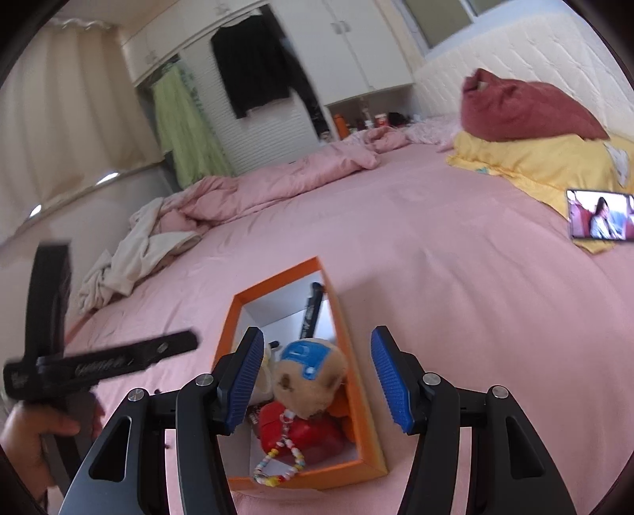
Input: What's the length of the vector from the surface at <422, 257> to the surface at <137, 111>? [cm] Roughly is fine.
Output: I get 210 centimeters.
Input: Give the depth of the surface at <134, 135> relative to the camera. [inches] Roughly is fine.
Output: The camera is 48 inches from the surface at <134, 135>.
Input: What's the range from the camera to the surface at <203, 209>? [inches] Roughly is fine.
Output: About 45 inches from the camera.
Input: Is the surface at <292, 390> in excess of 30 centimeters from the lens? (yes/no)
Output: No.
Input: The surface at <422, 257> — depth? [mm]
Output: I'd say 324 millimeters.
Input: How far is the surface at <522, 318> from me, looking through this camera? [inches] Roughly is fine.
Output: Estimated at 7 inches.
